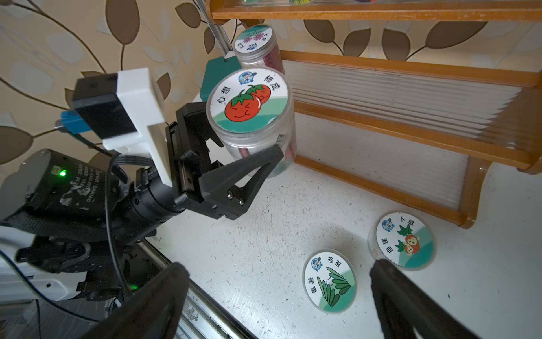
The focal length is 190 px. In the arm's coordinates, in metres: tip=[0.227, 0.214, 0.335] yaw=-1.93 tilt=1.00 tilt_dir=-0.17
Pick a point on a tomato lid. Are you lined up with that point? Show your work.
Tomato lid: at (249, 97)
Spot straight below the gripper: (319, 278)
Error right in the picture ≈ -0.032 m
Error up in the picture ≈ 0.141 m
Picture right, in the arm's axes = (cos(yaw), sin(yaw)) = (cos(-1.93), sin(-1.93)) = (-0.352, -0.936)
Picture up, in the arm's axes = (-sin(yaw), cos(yaw)) = (0.936, -0.352)
Move = error right * picture right + error up * picture up = -0.032 * (-0.352, -0.936) + 0.141 * (0.936, -0.352) = (0.143, -0.020) m
New position = tip + move = (0.227, 0.214) + (0.143, -0.020) = (0.370, 0.194) m
Distance to move = sqrt(0.143^2 + (-0.020)^2) = 0.144 m
Lined up (within 0.02 m)? 0.144 >= 0.02, so no
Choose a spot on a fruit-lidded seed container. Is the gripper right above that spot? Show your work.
Fruit-lidded seed container: at (251, 118)
Spot straight below the gripper: (319, 278)
Error right in the picture ≈ -0.028 m
Error up in the picture ≈ 0.115 m
Picture right, in the arm's axes = (cos(yaw), sin(yaw)) = (cos(-1.93), sin(-1.93)) = (-0.352, -0.936)
Picture up, in the arm's axes = (-sin(yaw), cos(yaw)) = (0.936, -0.352)
Move = error right * picture right + error up * picture up = -0.028 * (-0.352, -0.936) + 0.115 * (0.936, -0.352) = (0.117, -0.014) m
New position = tip + move = (0.227, 0.214) + (0.117, -0.014) = (0.344, 0.200) m
Distance to move = sqrt(0.117^2 + (-0.014)^2) = 0.118 m
Lined up (within 0.02 m)? 0.118 >= 0.02, so no
